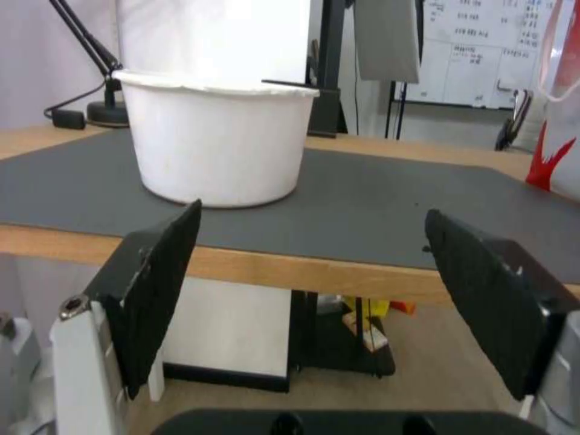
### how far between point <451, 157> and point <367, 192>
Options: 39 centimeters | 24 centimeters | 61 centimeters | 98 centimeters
39 centimeters

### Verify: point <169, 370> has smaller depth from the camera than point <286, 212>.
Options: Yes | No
No

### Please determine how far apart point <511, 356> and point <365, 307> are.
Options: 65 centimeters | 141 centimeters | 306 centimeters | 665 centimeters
141 centimeters

